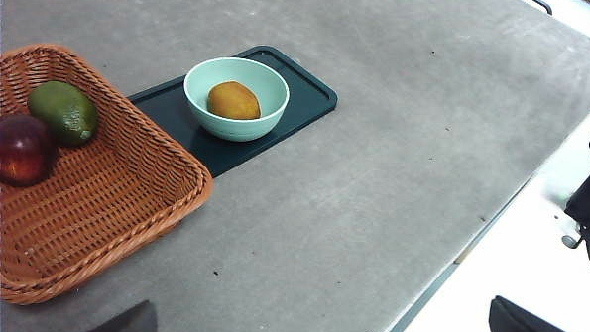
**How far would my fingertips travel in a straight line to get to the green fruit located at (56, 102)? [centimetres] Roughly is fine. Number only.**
45

